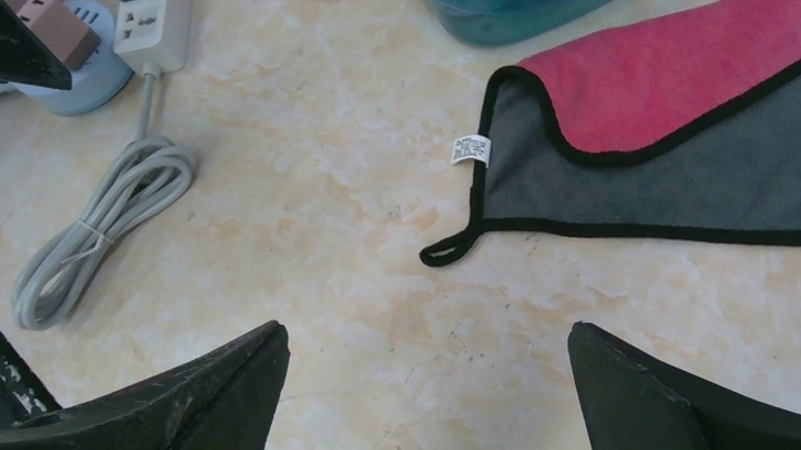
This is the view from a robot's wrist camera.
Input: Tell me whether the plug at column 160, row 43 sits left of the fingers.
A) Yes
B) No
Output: A
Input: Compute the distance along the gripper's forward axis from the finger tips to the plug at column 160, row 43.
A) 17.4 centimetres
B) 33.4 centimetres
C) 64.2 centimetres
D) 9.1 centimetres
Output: B
